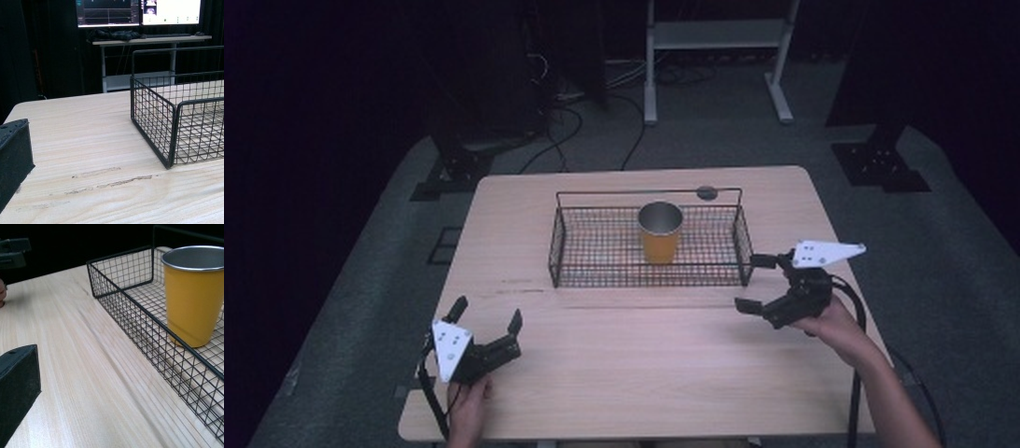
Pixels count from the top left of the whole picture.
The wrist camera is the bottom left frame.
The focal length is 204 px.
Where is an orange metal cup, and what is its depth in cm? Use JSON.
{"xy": [197, 291], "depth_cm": 21.4}
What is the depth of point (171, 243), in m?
1.44
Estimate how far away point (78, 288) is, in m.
0.48
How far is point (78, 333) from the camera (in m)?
0.34
